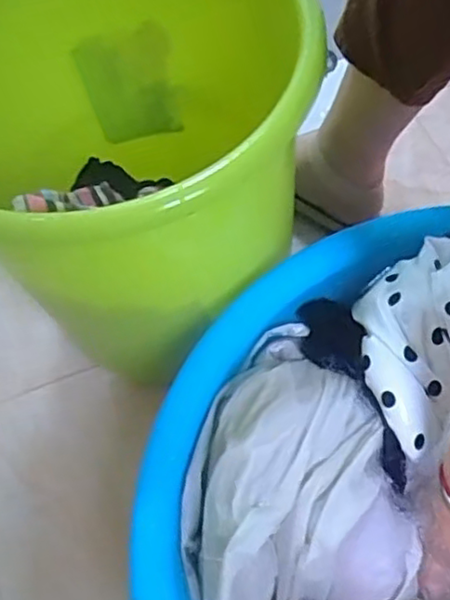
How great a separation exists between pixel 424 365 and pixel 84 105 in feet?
1.36

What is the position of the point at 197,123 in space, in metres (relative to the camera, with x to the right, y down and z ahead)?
(-0.025, -0.181, 0.727)

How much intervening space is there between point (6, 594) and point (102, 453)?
146 millimetres

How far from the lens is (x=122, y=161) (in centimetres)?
73.0

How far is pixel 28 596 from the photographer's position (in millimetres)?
572

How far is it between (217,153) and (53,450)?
1.192ft

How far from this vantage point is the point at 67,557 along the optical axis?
58.0cm

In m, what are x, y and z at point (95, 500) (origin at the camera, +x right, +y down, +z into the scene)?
(-0.118, 0.188, 0.607)

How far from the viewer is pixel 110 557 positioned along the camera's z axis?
57.3 centimetres

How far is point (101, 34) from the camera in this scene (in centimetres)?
62.2

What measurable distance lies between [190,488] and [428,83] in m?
0.38

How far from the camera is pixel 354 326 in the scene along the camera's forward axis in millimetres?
491

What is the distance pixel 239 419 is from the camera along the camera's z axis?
442mm

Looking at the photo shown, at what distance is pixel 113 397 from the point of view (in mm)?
663

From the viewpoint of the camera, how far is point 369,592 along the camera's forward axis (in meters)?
0.39

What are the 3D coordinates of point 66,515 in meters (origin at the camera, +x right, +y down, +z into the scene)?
(-0.144, 0.200, 0.603)
